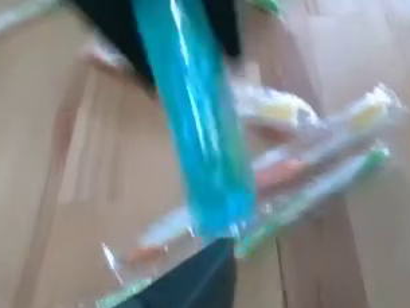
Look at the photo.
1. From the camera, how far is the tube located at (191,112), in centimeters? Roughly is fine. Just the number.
12
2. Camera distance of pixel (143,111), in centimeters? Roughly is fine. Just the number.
33
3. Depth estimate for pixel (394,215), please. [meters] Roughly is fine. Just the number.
0.24
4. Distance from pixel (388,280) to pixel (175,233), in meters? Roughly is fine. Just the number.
0.12
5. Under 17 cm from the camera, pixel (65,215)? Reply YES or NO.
NO.
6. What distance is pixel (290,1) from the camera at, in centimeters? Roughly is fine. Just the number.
38
